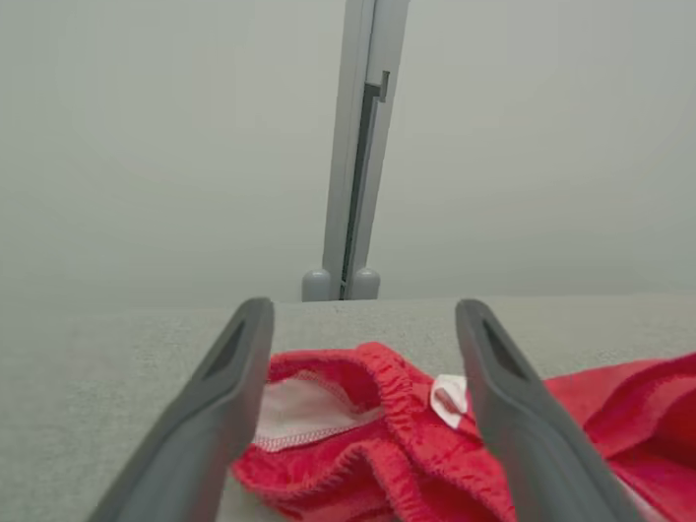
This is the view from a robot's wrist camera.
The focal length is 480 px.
* **depth reading for the elastic waistband at (412, 431):** 18.2cm
* **more distant of the surface at (75, 105) / the surface at (474, 238):** The surface at (474, 238)
* **sensor-to-surface at (209, 54) distance:** 51.8cm
* **the surface at (401, 282) depth from viewpoint:** 71.0cm
* **dist the surface at (474, 238) to the elastic waistband at (412, 431):** 54.3cm
* **the surface at (376, 104) depth value:** 58.1cm
